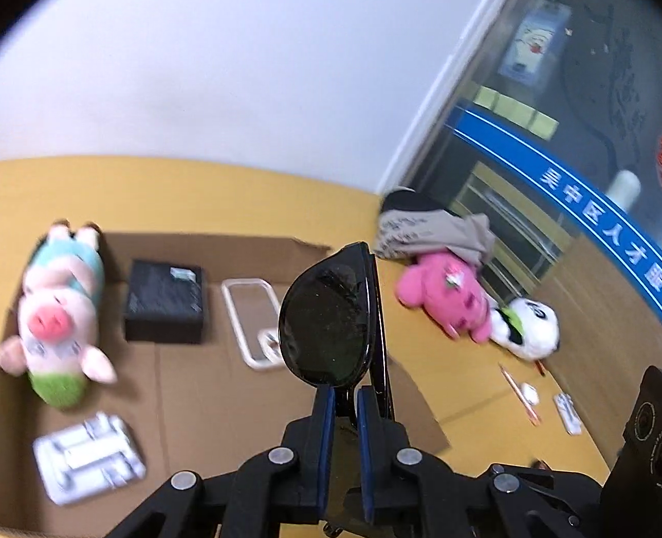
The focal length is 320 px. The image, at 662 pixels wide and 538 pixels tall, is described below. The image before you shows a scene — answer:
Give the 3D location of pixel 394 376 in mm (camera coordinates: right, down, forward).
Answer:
(77, 128, 357)

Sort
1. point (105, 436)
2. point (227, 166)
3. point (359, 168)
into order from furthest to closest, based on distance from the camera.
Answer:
point (359, 168), point (227, 166), point (105, 436)

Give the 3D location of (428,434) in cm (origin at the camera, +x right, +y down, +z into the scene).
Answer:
(10.7, 17.9, 30.0)

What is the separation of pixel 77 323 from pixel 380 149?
972 mm

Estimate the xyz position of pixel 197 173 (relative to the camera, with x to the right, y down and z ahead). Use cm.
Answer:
(-33.3, -24.6, 72.2)

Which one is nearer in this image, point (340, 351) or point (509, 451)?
point (340, 351)

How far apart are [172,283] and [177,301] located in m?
0.031

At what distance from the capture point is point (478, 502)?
54 mm

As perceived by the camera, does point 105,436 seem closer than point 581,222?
Yes

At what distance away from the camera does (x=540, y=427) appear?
18.43 inches

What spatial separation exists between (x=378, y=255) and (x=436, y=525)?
2.259 feet

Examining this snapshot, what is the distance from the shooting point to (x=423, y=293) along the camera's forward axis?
60.6 centimetres

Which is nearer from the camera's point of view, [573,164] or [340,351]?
[340,351]

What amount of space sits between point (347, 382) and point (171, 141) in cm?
83.5

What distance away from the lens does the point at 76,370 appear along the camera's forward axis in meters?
0.214

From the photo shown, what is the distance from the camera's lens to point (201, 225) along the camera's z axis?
562 mm

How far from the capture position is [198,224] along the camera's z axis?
55.8cm

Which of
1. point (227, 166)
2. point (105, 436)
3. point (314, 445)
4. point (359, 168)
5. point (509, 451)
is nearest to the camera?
point (314, 445)

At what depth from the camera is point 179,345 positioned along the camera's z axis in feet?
1.125

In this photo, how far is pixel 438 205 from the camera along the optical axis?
2.890 feet

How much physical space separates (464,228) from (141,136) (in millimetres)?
828

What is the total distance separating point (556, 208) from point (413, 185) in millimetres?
528

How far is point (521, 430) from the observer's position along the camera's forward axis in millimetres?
446
